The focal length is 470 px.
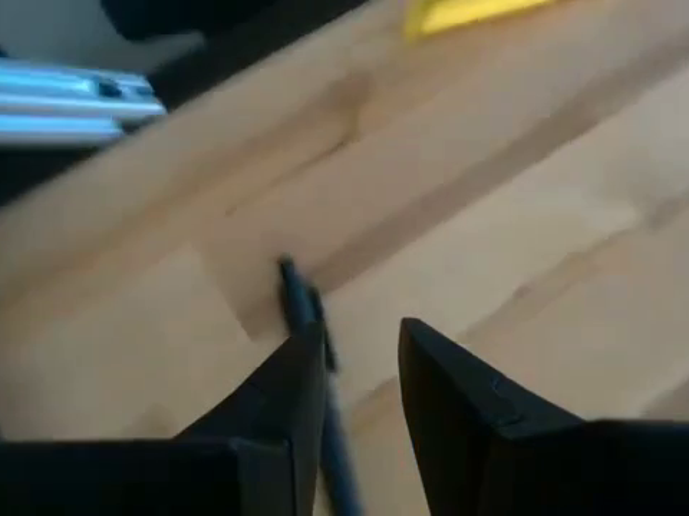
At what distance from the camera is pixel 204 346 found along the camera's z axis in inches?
6.09

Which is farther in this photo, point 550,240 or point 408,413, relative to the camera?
point 550,240

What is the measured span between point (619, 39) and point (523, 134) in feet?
0.189

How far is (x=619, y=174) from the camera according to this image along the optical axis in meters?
0.172

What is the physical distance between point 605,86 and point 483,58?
47 millimetres

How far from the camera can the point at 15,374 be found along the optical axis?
15.1 centimetres

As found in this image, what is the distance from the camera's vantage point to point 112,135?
17.4 cm

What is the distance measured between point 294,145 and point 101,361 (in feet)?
0.339

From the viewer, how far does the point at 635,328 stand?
0.519ft

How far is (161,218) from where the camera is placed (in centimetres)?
16.6

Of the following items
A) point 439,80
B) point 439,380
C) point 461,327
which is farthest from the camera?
point 439,80

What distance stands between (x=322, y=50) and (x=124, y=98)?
0.080 meters

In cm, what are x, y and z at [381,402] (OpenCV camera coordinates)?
(1.2, 4.7, 15.1)

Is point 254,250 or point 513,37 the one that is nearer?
point 254,250

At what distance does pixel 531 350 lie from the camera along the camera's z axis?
0.156 meters

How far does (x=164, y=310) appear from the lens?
0.517 ft

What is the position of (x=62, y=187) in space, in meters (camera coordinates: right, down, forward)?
(-0.107, -0.027, 0.169)

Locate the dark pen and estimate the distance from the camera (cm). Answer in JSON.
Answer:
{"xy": [306, 310], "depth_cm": 15.6}
